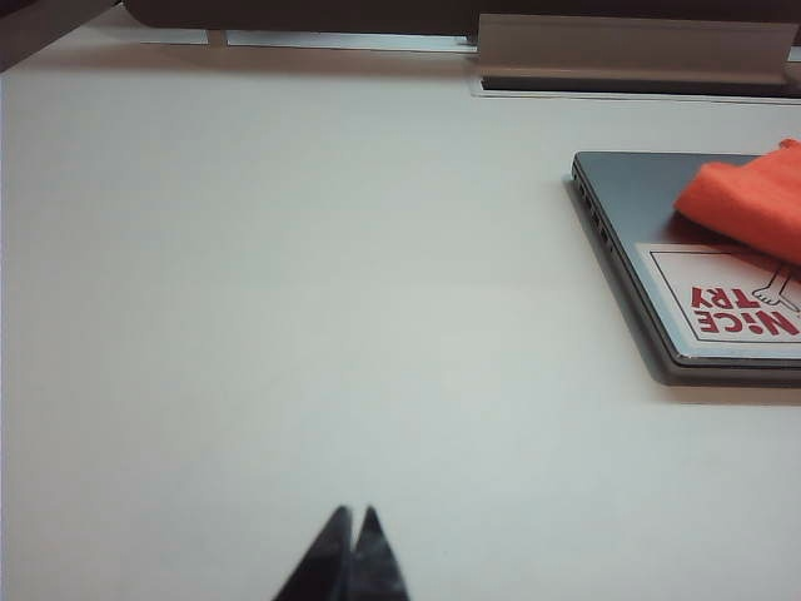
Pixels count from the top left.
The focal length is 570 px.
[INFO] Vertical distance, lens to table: 8.0 in
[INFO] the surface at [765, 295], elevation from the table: 0.8 in
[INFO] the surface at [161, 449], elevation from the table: 0.0 in
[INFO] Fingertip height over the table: 4.5 in
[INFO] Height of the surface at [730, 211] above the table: 1.8 in
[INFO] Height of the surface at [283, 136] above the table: 0.0 in
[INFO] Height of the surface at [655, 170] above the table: 0.8 in
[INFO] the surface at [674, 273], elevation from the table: 0.8 in
